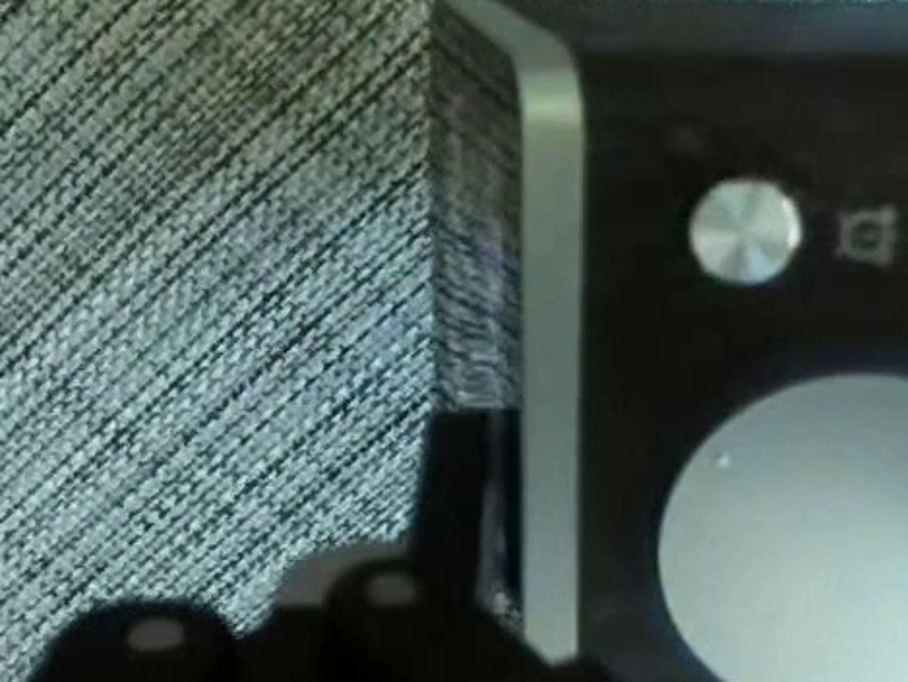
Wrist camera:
Operator: If a lidar swept both from the same distance, which of the pale round disc at (856,547) or the small silver button at (746,229) would it hit with more beams?
Robot: the pale round disc
Operator: Answer true or false: the pale round disc at (856,547) would be the longer one if set beside the small silver button at (746,229).
Robot: true
